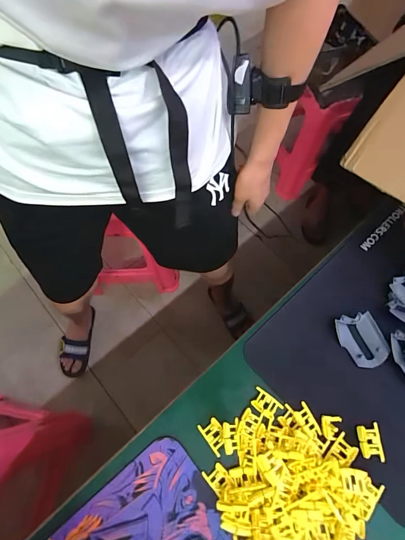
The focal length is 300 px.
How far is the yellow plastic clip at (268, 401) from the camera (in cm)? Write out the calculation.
Opposite edges: (255, 388), (284, 410)
Physical size ≈ 4.9 cm
Size in the image = √((284 − 255)² + (410 − 388)²) = 36 px
Distance from the camera = focal length × physical size ÷ size in the image = 300 × 4.9 ÷ 36 = 40.8 cm
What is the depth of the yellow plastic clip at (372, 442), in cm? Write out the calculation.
Opposite edges: (374, 421), (383, 463)
Physical size ≈ 5.6 cm
Size in the image = √((383 − 374)² + (463 − 421)²) = 43 px
Distance from the camera = focal length × physical size ÷ size in the image = 300 × 5.6 ÷ 43 = 39.1 cm
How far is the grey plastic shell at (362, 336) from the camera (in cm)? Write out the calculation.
Opposite edges: (344, 314), (375, 368)
Physical size ≈ 9.3 cm
Size in the image = √((375 − 344)² + (368 − 314)²) = 62 px
Distance from the camera = focal length × physical size ÷ size in the image = 300 × 9.3 ÷ 62 = 45.0 cm
